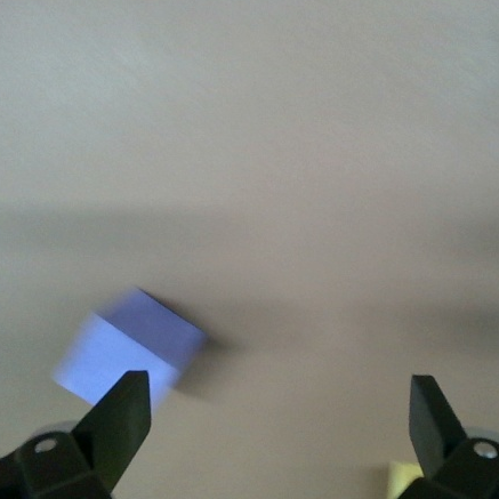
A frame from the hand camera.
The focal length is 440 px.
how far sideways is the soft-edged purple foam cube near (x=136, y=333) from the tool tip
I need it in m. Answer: For the soft-edged purple foam cube near (x=136, y=333): 0.103 m left.
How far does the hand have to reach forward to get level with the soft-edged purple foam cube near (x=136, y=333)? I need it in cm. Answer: Approx. 12.5 cm.
